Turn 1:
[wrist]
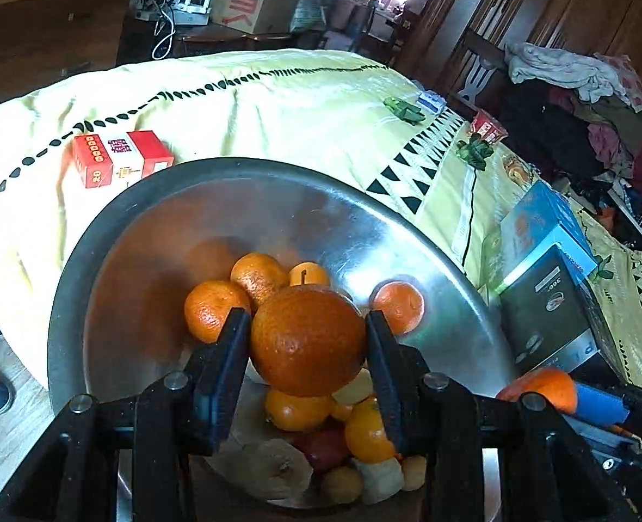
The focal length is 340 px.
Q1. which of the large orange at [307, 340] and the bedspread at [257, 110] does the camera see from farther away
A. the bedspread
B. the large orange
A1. A.

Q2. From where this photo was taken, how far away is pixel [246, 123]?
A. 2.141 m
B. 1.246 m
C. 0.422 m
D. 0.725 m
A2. C.

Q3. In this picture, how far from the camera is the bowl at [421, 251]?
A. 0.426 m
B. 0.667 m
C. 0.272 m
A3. C.

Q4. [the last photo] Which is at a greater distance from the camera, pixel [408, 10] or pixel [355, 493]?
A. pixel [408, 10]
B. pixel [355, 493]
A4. A.

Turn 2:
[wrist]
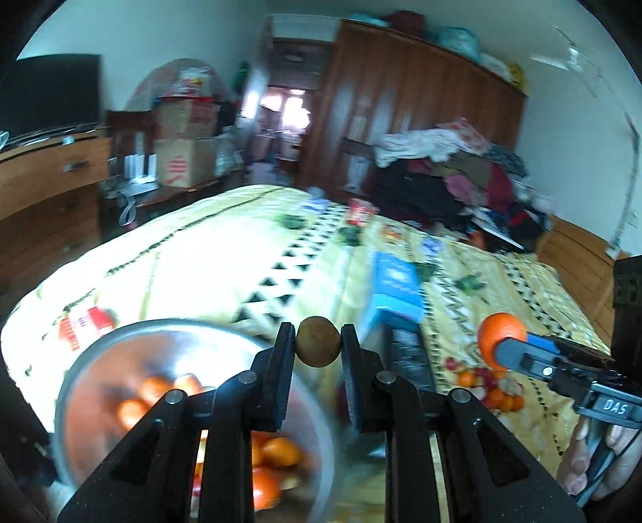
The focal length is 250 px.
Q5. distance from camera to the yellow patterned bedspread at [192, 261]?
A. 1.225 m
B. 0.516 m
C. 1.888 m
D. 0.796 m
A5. B.

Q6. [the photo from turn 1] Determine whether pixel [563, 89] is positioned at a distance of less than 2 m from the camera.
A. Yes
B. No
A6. A.

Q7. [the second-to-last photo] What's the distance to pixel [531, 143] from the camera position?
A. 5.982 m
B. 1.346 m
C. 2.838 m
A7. B.

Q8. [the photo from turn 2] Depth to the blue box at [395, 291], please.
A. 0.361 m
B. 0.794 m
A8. A.

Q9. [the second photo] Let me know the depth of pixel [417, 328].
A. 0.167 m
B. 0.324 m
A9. B.

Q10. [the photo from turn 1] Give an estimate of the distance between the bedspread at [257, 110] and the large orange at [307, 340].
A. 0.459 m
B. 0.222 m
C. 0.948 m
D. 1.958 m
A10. A.

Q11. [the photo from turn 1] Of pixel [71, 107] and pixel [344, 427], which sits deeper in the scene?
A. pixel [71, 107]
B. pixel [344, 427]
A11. A.

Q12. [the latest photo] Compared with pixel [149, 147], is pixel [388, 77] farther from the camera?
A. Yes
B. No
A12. A.

